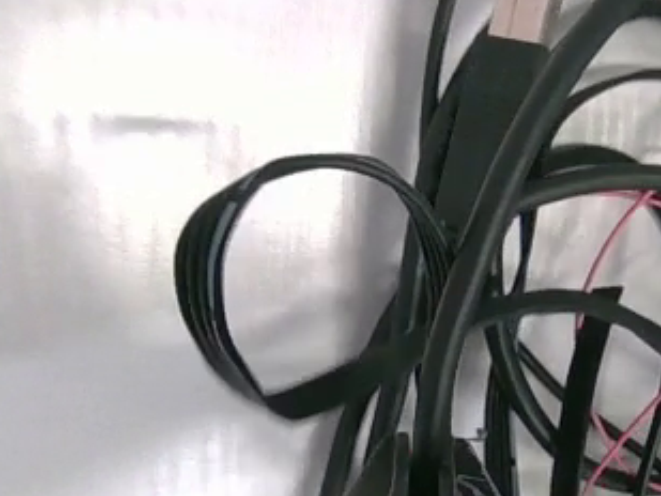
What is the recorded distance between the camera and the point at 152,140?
154 mm

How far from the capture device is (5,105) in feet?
0.475

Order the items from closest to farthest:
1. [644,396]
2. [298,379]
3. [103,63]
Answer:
1. [103,63]
2. [298,379]
3. [644,396]

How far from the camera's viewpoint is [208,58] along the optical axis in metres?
0.156

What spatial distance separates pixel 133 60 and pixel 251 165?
0.087 ft

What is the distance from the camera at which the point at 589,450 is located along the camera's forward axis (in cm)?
20.0

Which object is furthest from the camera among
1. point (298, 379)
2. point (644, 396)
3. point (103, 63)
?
point (644, 396)

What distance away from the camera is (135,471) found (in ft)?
0.530

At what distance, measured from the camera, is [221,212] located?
15.4cm

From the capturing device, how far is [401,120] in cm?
17.2

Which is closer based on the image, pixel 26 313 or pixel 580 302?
pixel 26 313

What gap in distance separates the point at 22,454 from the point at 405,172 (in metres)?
0.091

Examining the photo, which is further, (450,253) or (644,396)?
(644,396)

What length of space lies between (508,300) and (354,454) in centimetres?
4.6

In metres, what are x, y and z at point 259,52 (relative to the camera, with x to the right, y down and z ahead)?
(-0.013, -0.035, 0.160)

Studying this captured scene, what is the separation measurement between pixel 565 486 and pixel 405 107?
0.297ft

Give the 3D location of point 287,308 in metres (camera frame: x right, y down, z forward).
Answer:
(-0.009, 0.013, 0.168)

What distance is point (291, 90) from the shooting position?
163mm

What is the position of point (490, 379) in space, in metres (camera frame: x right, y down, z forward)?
(0.034, 0.029, 0.176)

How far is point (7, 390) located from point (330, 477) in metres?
0.063

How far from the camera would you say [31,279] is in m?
0.150

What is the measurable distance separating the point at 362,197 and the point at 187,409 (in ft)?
0.178

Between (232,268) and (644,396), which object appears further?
(644,396)
